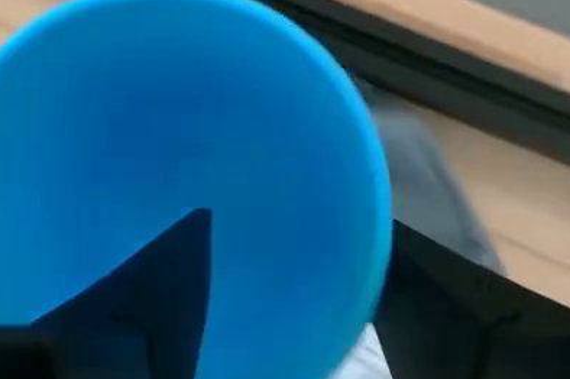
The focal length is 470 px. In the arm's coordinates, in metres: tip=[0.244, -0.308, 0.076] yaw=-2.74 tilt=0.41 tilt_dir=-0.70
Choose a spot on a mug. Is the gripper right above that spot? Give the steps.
Mug: at (120, 113)
Going straight down, the gripper lands at: (295, 221)
Gap right in the picture ≈ -0.040 m
Gap up in the picture ≈ 0.026 m
Picture right, in the arm's axes = (cos(yaw), sin(yaw)) = (cos(-2.74), sin(-2.74)) = (-0.920, -0.391)
Picture up, in the arm's axes = (-sin(yaw), cos(yaw)) = (0.391, -0.920)
Move = gap right * picture right + gap up * picture up = -0.040 * (-0.920, -0.391) + 0.026 * (0.391, -0.920) = (0.047, -0.008) m
New position = tip + move = (0.244, -0.308) + (0.047, -0.008) = (0.291, -0.316) m
Distance to move = sqrt(0.047^2 + (-0.008)^2) = 0.048 m
Lined up (within 0.02 m)? 0.048 >= 0.02, so no
